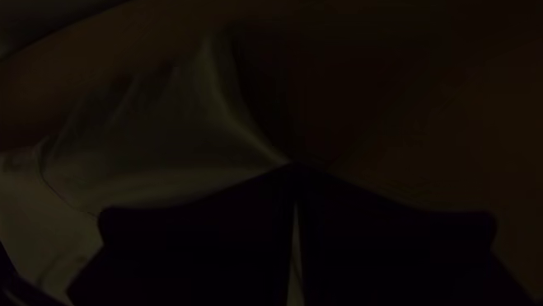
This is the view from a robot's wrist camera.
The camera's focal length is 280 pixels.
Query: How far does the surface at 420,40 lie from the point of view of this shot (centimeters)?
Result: 18 cm.
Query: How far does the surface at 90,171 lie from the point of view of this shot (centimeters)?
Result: 20 cm.
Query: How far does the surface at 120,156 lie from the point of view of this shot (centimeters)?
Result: 19 cm.
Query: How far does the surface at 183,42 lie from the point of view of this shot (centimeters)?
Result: 21 cm.
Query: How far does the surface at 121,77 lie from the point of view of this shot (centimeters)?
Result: 22 cm.
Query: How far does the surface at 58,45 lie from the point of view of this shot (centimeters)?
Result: 26 cm.
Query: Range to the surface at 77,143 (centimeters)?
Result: 20 cm.
